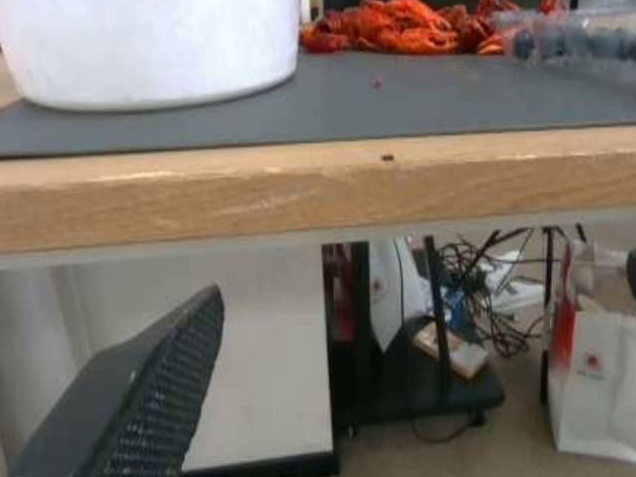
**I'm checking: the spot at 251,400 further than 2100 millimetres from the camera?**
No

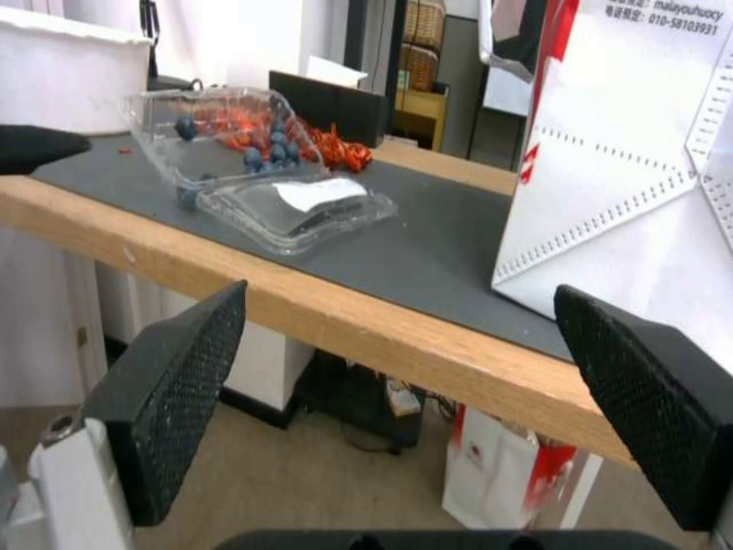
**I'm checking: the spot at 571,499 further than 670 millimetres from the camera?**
Yes

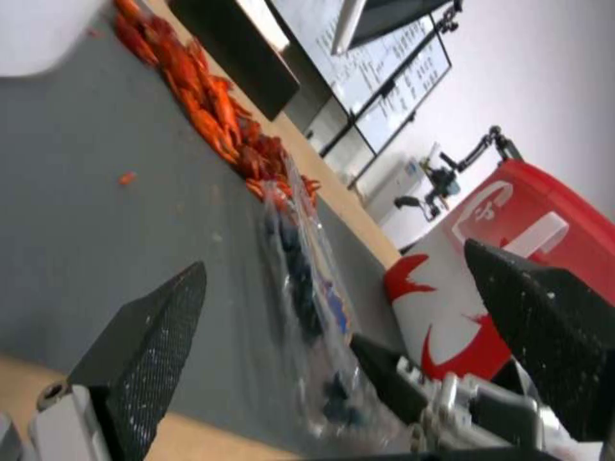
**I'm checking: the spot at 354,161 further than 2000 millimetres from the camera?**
Yes

